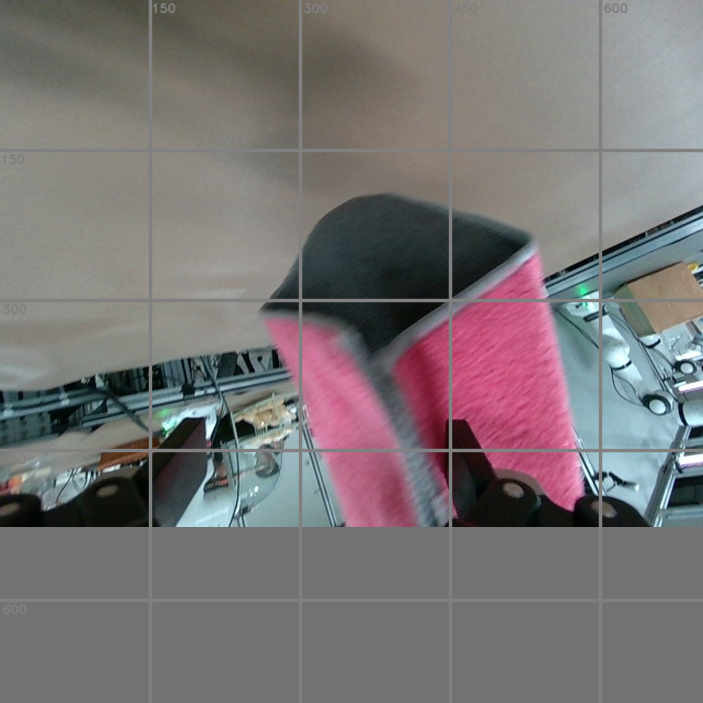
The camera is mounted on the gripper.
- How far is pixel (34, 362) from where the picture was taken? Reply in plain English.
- The range from the camera to pixel (34, 362) is 23.1 inches.
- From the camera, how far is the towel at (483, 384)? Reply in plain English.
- The z-distance from the camera to the towel at (483, 384) is 6.3 inches.
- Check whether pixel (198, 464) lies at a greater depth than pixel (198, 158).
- No
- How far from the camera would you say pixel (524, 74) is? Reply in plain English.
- The photo places pixel (524, 74) at a depth of 13.5 inches.
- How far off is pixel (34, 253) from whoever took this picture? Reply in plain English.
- The camera sees pixel (34, 253) at a depth of 14.1 inches.
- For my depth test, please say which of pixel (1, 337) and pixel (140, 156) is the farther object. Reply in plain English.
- Ranking pixel (1, 337) and pixel (140, 156) by depth, the farther comes out as pixel (1, 337).
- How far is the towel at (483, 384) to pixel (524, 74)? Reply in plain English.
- The Euclidean distance from the towel at (483, 384) to pixel (524, 74) measures 11.2 inches.
